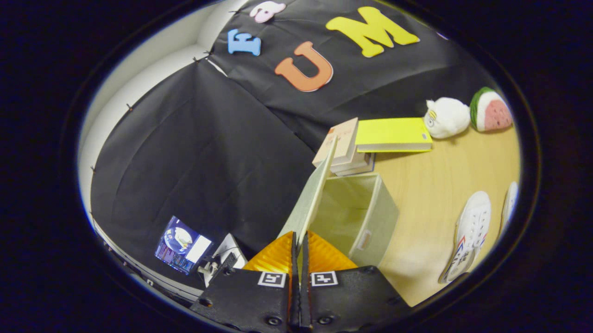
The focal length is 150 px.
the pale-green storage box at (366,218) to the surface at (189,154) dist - 103.7 cm
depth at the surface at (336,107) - 74.7 cm
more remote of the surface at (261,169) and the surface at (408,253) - the surface at (261,169)
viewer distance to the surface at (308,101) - 80.3 cm
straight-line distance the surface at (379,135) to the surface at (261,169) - 75.1 cm
